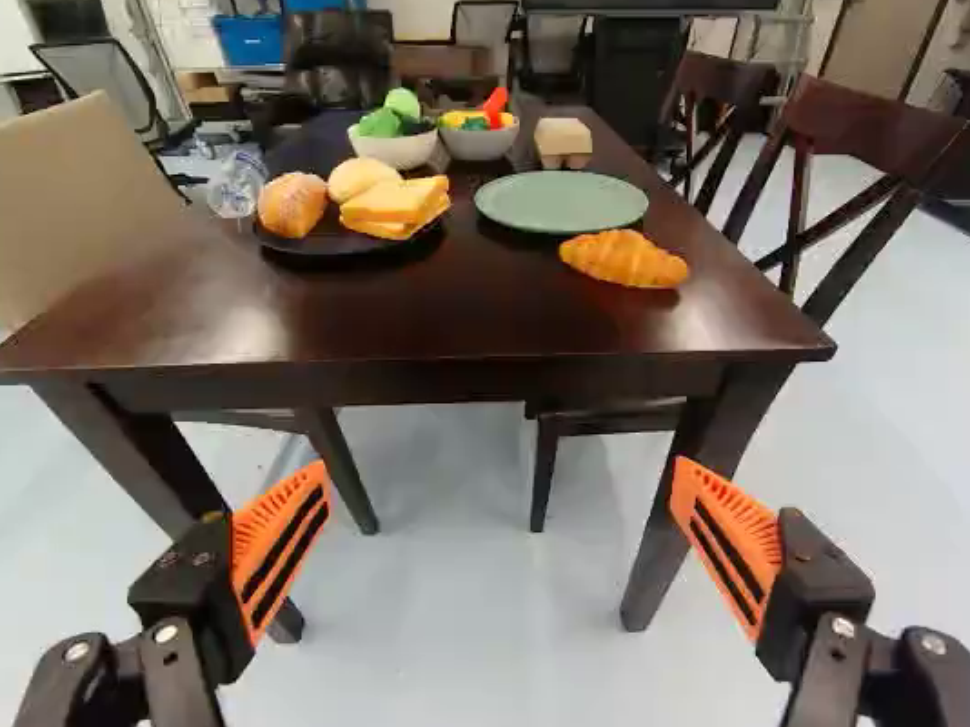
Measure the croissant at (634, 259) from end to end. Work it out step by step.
Real span ≈ 13.5 cm
Edge pixels: (564, 243), (686, 271)
Span in the image = sqrt((686 - 564)^2 + (271 - 243)^2) = 125 px
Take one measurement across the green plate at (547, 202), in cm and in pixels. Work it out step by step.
Real span ≈ 25.0 cm
Edge pixels: (476, 202), (647, 202)
Span in the image = 647 - 476 = 171 px
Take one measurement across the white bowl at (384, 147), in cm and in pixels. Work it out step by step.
Real span ≈ 13.9 cm
Edge pixels: (352, 146), (432, 150)
Span in the image = sqrt((432 - 352)^2 + (150 - 146)^2) = 80 px
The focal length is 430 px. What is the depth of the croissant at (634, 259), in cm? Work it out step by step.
Distance = focal length * real span / span in the image = 430 * 13.5 / 125 = 46.4 cm
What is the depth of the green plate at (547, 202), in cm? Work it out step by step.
Distance = focal length * real span / span in the image = 430 * 25.0 / 171 = 62.9 cm
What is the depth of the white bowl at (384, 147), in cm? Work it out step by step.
Distance = focal length * real span / span in the image = 430 * 13.9 / 80 = 74.7 cm
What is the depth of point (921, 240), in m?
2.30
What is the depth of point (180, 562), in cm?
11.1
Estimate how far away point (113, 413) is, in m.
0.42
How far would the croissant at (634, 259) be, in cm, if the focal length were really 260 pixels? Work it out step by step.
Distance = focal length * real span / span in the image = 260 * 13.5 / 125 = 28.1 cm
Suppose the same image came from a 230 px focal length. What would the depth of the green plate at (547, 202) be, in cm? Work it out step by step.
Distance = focal length * real span / span in the image = 230 * 25.0 / 171 = 33.6 cm
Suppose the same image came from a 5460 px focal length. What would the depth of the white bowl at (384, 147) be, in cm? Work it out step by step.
Distance = focal length * real span / span in the image = 5460 * 13.9 / 80 = 948.7 cm
